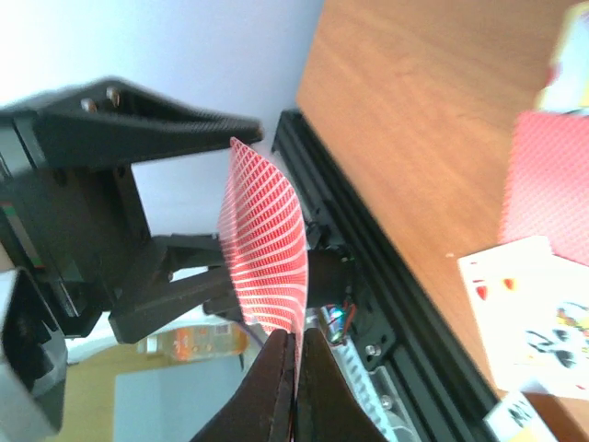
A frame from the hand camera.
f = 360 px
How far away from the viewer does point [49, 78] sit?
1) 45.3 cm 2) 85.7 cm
1)
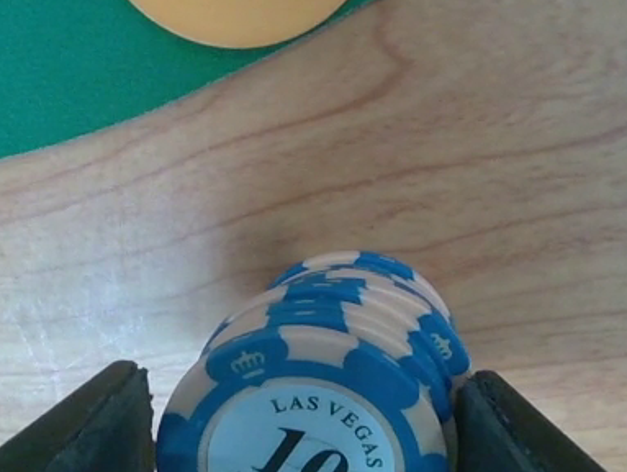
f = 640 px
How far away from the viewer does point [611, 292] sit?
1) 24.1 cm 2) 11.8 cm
2)
